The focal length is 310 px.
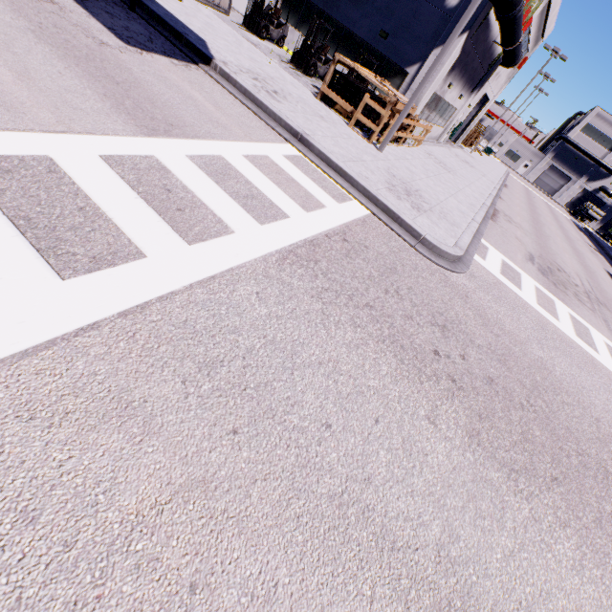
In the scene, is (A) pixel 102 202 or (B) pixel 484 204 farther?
(B) pixel 484 204

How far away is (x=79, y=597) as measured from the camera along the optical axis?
5.46 ft

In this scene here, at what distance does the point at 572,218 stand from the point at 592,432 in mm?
65853

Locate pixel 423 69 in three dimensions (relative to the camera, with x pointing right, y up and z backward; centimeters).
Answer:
(589, 1191, -1540)

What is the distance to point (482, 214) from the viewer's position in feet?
43.2

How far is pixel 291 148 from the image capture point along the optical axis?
7.93 m

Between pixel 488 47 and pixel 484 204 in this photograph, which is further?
pixel 488 47

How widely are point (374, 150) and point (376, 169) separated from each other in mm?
2252

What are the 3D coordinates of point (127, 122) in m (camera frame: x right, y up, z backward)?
(-2.91, 2.99, -4.99)

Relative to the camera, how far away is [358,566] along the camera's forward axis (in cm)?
240

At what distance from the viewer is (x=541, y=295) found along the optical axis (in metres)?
10.3

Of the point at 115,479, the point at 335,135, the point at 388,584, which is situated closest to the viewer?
the point at 115,479

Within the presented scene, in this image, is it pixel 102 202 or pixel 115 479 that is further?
pixel 102 202

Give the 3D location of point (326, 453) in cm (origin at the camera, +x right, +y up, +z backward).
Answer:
(19, -140, -289)

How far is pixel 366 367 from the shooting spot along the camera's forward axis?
392 cm

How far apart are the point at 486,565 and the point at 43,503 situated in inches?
146

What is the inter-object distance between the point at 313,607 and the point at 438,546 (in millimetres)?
1381

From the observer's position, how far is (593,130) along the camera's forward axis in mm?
58844

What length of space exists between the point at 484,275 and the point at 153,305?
8.76 m

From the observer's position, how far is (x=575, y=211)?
60531 mm

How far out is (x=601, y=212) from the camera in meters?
54.2

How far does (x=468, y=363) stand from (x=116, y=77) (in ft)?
27.3

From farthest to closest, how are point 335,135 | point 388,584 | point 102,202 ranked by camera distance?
point 335,135
point 102,202
point 388,584
